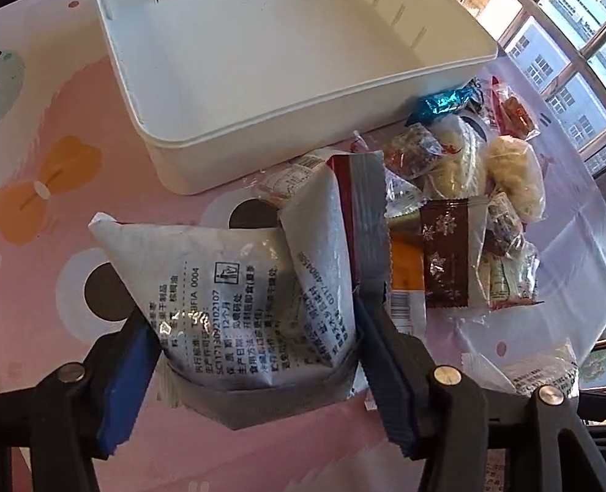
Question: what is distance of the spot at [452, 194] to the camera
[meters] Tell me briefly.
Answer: In this image, the depth of the spot at [452, 194] is roughly 0.282 meters.

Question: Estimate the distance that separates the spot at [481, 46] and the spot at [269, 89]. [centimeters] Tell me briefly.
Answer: Measured point to point, the spot at [481, 46] and the spot at [269, 89] are 20.9 centimeters apart.

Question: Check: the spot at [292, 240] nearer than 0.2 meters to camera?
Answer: yes

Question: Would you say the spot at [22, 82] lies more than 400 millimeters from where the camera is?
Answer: no

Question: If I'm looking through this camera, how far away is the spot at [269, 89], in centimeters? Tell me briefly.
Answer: The range from the camera to the spot at [269, 89] is 30.8 centimeters.

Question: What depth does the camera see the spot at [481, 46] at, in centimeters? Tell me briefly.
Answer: From where the picture was taken, the spot at [481, 46] is about 29.1 centimeters away.

